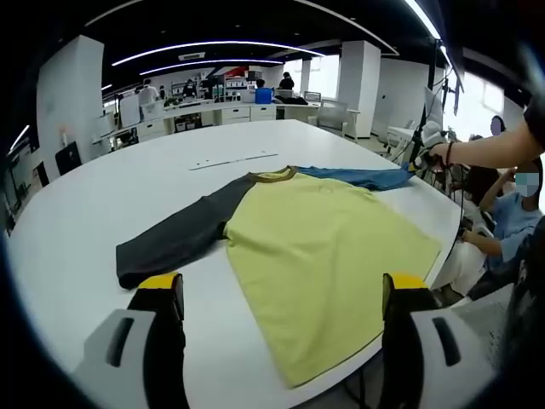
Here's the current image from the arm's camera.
[request] So how far away from us is the spot at pixel [192, 88] in this picture, in meters?
[reply] Its depth is about 4.25 m.
[request] What's the length of the vector from the spot at pixel [192, 88] to the spot at pixel [249, 89], in meters?
[reply] Straight line: 3.28 m.
[request] The spot at pixel [212, 95] or the spot at pixel [331, 159]: which one is farther away from the camera?
[reply] My answer is the spot at pixel [212, 95].
